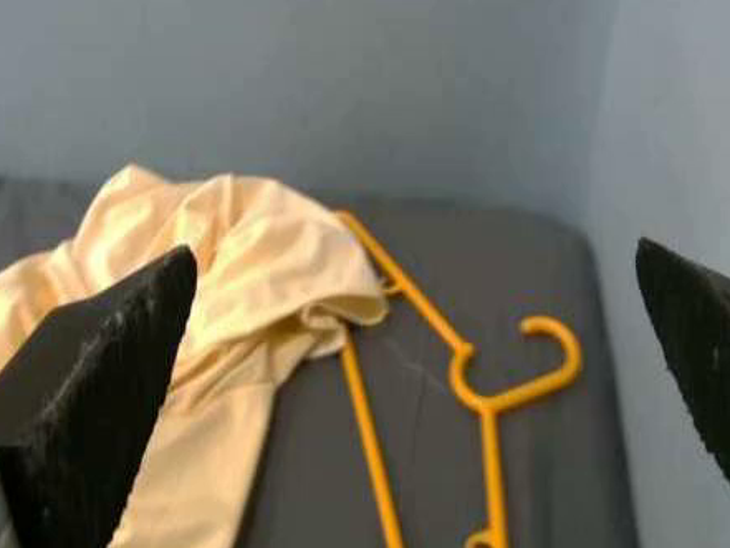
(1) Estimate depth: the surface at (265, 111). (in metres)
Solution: 0.679 metres
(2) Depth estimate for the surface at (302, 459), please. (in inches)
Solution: 17.0 inches
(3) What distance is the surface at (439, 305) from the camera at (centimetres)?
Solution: 53.8 centimetres
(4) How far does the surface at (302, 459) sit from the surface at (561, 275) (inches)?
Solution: 12.2 inches
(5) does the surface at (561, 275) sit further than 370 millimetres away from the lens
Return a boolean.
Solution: true
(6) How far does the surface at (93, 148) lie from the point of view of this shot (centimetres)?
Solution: 76.5 centimetres
